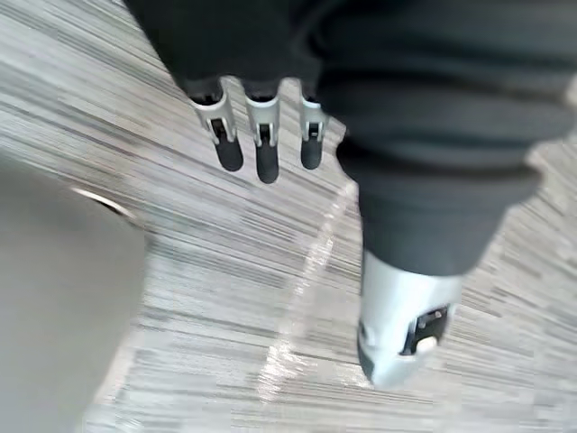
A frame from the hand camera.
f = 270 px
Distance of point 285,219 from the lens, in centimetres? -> 57 centimeters
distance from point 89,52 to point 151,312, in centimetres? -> 43 centimeters
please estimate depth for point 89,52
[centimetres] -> 43 centimeters
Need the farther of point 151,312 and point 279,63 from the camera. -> point 151,312
